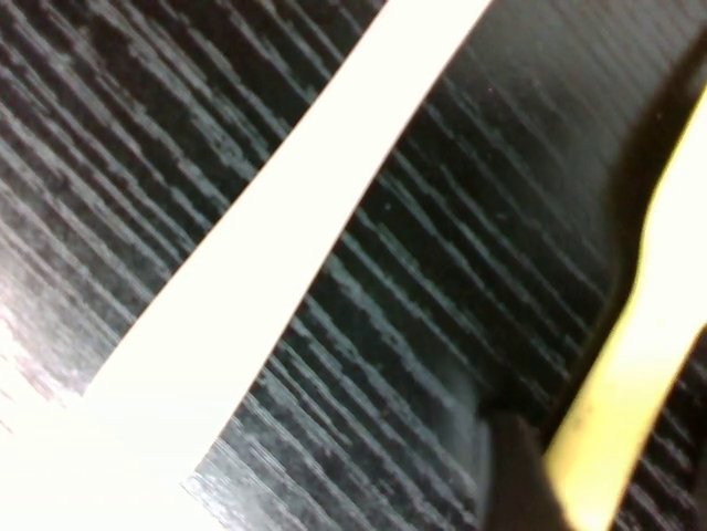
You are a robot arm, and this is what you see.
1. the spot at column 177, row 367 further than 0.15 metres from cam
No.
